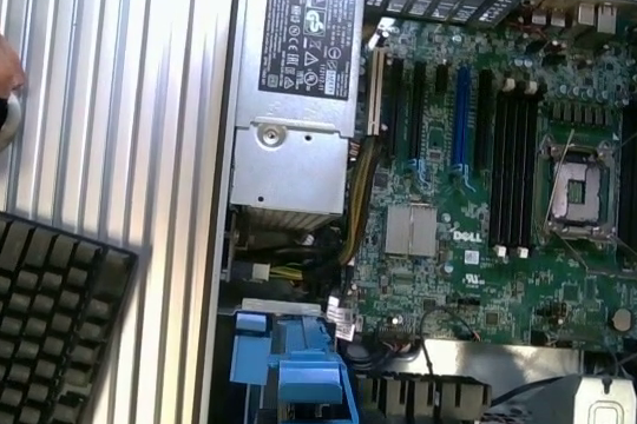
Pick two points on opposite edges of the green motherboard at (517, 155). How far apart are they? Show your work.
Real size ≈ 28.3 cm
Edges: (502, 343), (527, 31)
Apparent size = √((527 - 502)² + (343 - 31)²) = 313 px
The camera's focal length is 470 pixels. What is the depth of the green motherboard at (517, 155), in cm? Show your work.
Distance = focal length × real size / apparent size = 470 × 28.3 / 313 = 42.5 cm
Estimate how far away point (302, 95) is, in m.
0.255
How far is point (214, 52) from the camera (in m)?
0.427
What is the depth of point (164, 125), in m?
0.420
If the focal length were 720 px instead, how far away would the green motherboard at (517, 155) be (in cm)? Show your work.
Distance = focal length × real size / apparent size = 720 × 28.3 / 313 = 65.1 cm
